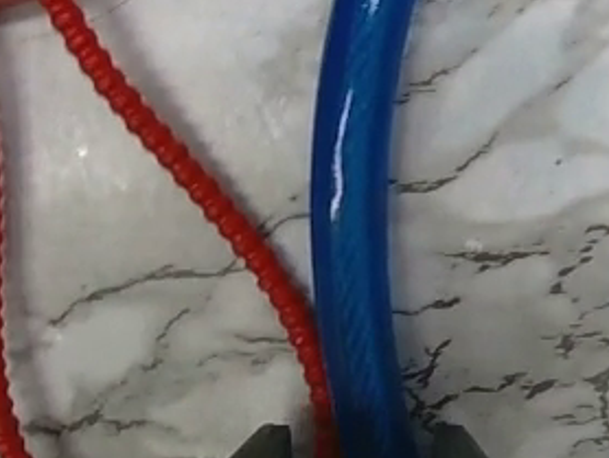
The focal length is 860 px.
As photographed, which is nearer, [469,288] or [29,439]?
[469,288]

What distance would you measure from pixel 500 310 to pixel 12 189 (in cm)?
8.8

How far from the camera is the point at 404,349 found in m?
0.15

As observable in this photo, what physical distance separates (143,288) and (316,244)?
0.04 meters

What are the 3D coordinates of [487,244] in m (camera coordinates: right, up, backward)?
(0.031, -0.003, -0.142)

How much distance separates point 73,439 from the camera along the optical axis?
0.16m

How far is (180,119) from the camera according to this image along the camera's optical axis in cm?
15.1

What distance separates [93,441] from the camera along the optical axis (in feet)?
0.53

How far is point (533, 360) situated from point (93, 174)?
3.25 inches

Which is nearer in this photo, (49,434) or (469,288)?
(469,288)

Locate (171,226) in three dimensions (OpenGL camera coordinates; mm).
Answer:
(-23, 0, -154)

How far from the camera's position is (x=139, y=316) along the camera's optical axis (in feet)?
0.52

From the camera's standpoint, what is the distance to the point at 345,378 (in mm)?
141

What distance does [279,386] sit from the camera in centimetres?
15.3

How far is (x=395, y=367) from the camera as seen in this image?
0.14 m

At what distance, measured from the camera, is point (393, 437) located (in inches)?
5.56

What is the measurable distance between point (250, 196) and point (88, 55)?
1.33 inches

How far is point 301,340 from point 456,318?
27 millimetres

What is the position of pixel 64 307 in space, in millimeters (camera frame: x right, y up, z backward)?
(-43, -15, -160)

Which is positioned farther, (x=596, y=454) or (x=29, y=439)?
(x=29, y=439)
